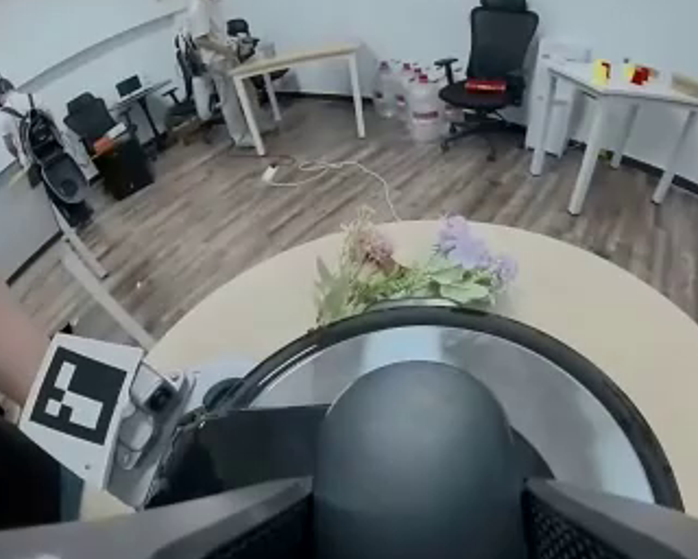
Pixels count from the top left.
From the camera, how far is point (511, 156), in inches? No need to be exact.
It's about 91 in away.

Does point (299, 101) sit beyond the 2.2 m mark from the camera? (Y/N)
Y

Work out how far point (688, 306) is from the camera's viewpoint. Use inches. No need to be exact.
Approximately 43 in.

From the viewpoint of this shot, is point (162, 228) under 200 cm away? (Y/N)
N

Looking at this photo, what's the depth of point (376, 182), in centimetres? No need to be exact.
Point (376, 182) sits about 231 cm away.

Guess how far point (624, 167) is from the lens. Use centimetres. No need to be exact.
Roughly 202 cm from the viewpoint.

